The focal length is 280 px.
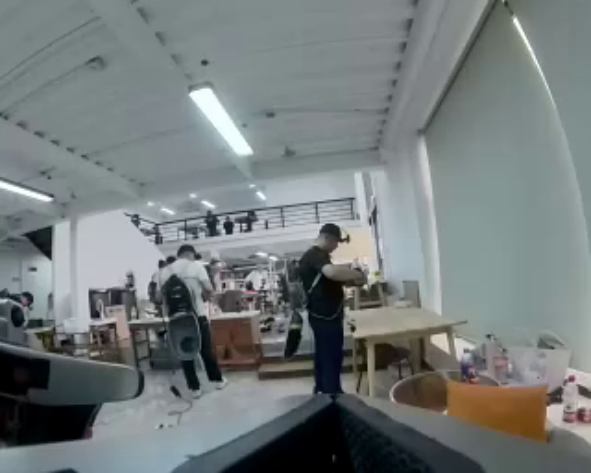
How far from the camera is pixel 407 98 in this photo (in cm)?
233.5

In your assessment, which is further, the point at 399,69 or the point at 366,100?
the point at 366,100

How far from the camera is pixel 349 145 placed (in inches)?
145.82

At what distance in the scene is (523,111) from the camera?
112.0 cm

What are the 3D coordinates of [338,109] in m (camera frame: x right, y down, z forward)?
(0.439, -1.364, 2.866)

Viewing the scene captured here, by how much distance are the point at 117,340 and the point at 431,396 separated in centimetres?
477.4

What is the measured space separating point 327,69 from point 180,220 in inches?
160.84

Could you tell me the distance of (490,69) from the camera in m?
1.333

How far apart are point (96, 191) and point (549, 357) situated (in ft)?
19.124

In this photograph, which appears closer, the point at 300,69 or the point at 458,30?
the point at 458,30

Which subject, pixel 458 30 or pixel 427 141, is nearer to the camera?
pixel 458 30

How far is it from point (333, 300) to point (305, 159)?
244.5 cm

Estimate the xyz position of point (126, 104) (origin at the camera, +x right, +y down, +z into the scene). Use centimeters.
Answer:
(-161.3, -124.9, 239.8)

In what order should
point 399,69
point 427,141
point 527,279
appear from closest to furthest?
point 527,279 → point 399,69 → point 427,141

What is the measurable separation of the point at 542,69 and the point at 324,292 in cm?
192.5

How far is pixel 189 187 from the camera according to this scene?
419.7cm

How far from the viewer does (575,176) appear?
83.7cm

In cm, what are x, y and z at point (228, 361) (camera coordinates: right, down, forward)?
(-96.3, 169.8, 363.7)

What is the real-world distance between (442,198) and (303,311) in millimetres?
1607

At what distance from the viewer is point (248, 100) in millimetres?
2626

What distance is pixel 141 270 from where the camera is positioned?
5531mm

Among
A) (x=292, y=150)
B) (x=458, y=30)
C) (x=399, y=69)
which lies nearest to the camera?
(x=458, y=30)

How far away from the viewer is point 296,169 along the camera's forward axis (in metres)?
3.947
